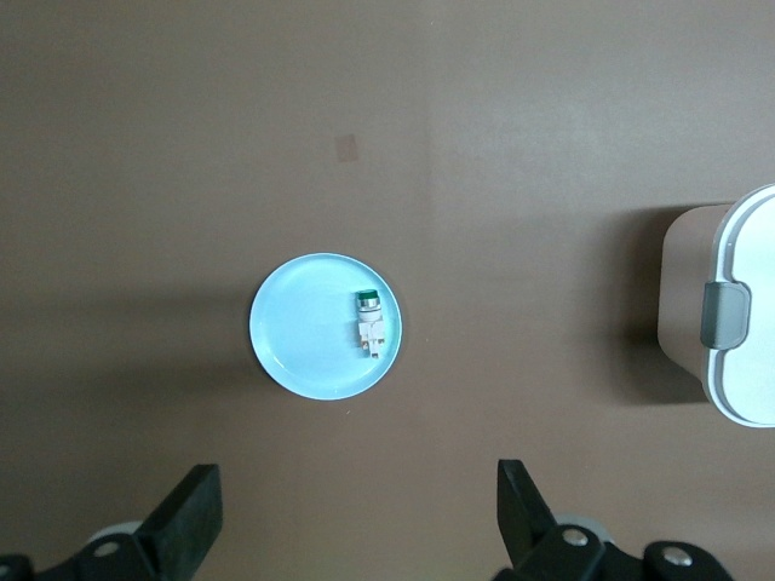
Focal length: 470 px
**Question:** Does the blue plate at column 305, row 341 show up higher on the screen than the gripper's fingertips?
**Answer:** yes

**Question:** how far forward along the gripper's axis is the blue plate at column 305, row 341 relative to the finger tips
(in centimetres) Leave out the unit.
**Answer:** 41.8

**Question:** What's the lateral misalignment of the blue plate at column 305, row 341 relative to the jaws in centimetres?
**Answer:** 9.7 left

